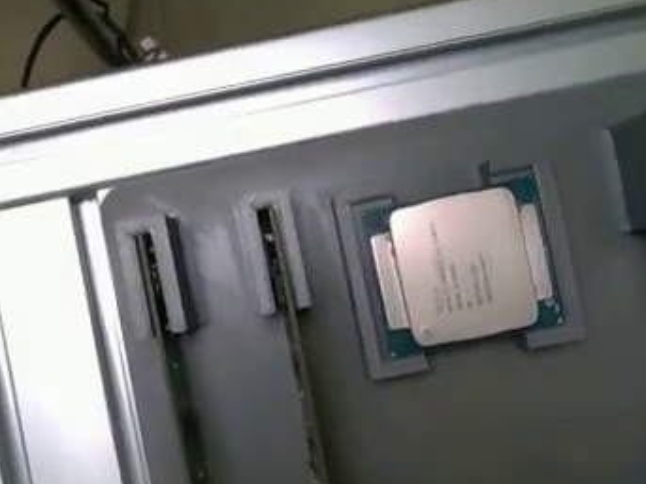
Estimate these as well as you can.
Would a 6 centimetres slot accommodate the processor chip at (464, 270) widthwise? Answer yes or no. yes
How far is the processor chip at (464, 270) from where the picture was taken? 21.7 centimetres
